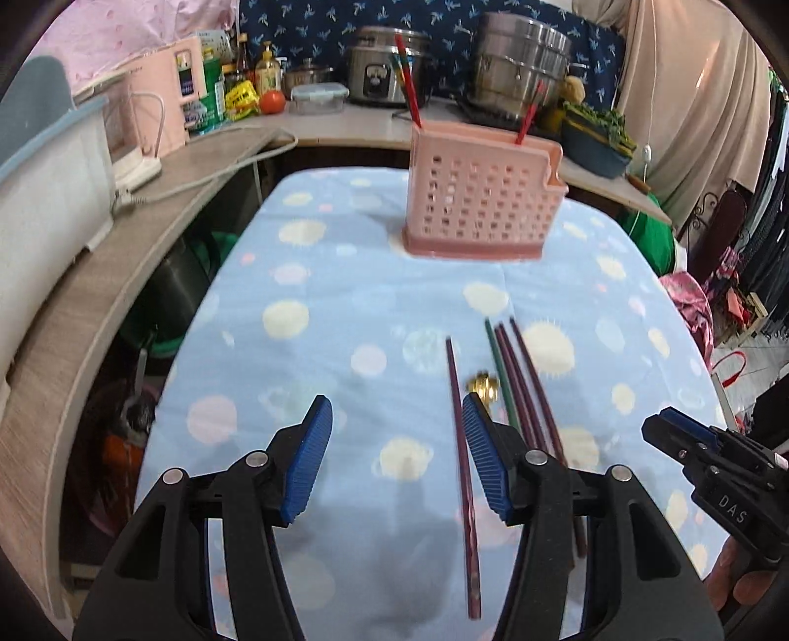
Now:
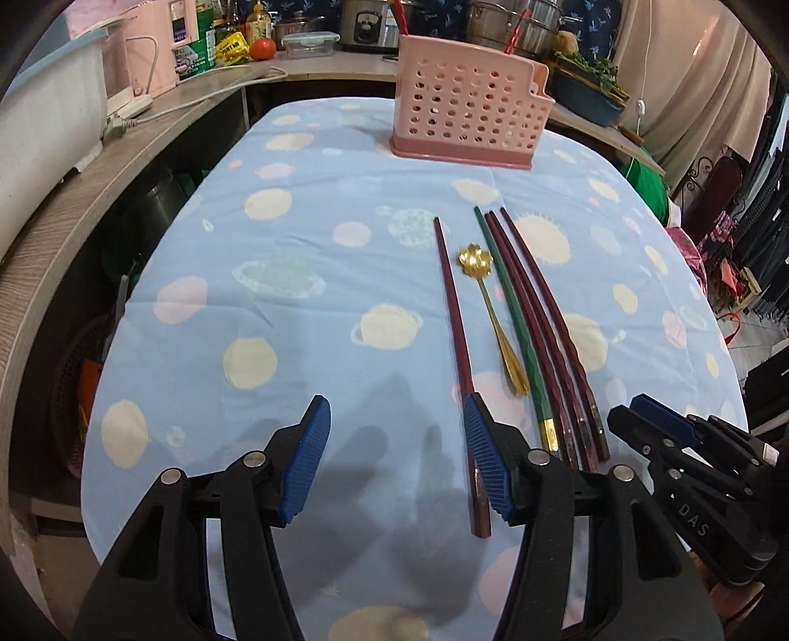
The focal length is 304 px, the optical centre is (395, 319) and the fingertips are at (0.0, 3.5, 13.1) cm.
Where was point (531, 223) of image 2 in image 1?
[538, 332]
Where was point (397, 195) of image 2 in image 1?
[410, 311]
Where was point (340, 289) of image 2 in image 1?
[360, 423]
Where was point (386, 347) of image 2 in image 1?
[401, 478]
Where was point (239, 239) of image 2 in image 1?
[261, 359]
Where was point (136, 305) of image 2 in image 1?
[167, 416]
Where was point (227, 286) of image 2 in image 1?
[254, 410]
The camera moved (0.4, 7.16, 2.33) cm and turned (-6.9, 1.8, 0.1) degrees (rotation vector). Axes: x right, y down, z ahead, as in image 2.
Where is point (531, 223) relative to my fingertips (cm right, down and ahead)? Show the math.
Match in image 1: (538, 332)
Lens distortion: too large to triangulate
Depth by eye ≈ 26.6 cm
Right of the camera ≈ 13.3 cm
Down from the camera ≈ -9.4 cm
From the fingertips = (right, down, depth) - fingertips = (13.3, -9.4, 26.6) - (0.0, 3.5, 13.1) = (13.3, -12.9, 13.5) cm
If I closed now, would that point be between the fingertips? no
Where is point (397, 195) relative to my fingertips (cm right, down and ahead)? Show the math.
Match in image 1: (410, 311)
Lens distortion: too large to triangulate
Depth by eye ≈ 26.7 cm
Right of the camera ≈ 0.1 cm
Down from the camera ≈ -11.6 cm
From the fingertips = (right, down, depth) - fingertips = (0.1, -11.6, 26.7) - (0.0, 3.5, 13.1) = (0.1, -15.1, 13.6) cm
If I closed now, would that point be between the fingertips? no
